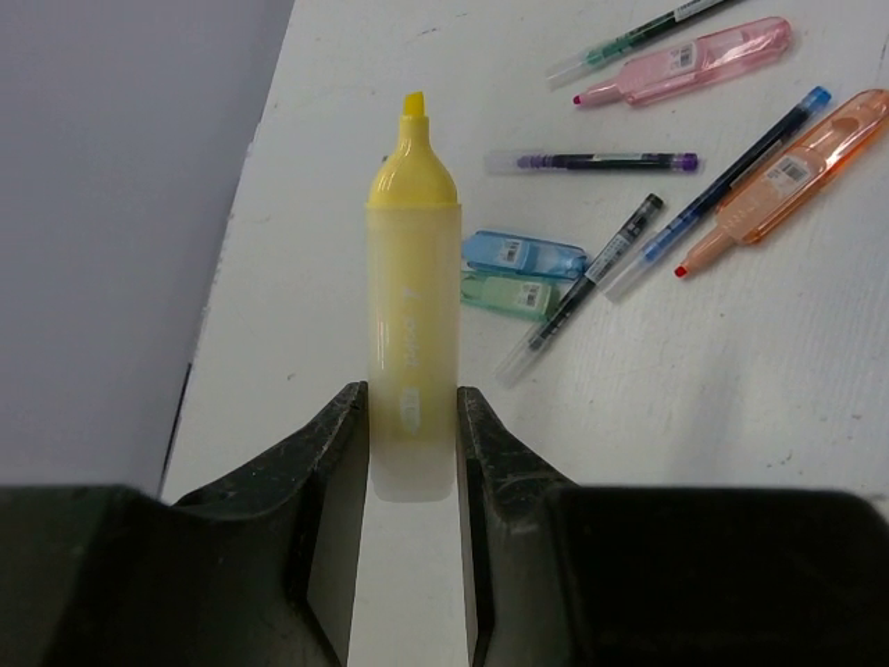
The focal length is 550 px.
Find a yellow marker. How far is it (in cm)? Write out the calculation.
Location: (413, 278)
Edge pixels: (413, 93), (413, 502)
Span in the image = 502 − 93 = 409 px
Real span ≈ 10.3 cm
Depth = focal length × real span / span in the image = 550 × 10.3 / 409 = 13.9 cm
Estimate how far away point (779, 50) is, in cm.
27.8
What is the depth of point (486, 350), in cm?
36.1
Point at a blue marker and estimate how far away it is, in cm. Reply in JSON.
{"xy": [527, 253], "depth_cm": 34.1}
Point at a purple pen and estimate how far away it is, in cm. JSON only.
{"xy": [591, 163], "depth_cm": 33.0}
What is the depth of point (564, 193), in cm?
34.6
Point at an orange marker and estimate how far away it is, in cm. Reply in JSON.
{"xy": [785, 167], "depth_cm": 25.8}
